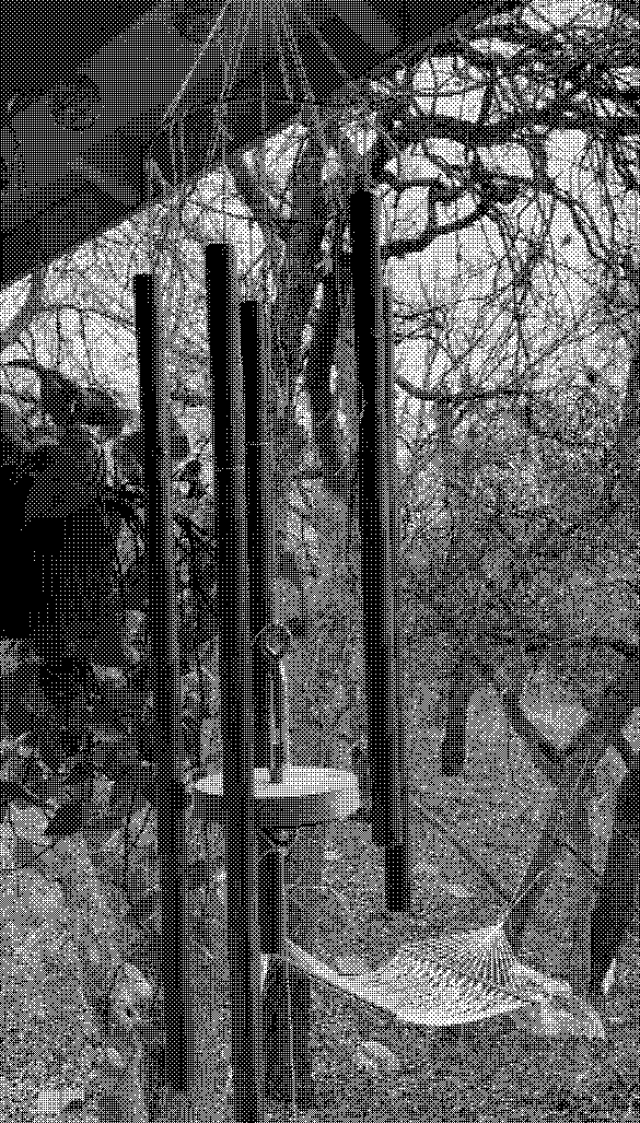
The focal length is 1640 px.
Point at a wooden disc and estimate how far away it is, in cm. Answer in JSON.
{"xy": [288, 797], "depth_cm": 111.6}
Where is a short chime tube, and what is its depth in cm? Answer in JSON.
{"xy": [162, 673], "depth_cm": 110.6}
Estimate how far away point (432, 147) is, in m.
1.112
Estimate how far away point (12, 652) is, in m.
1.125
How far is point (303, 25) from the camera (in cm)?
110.7
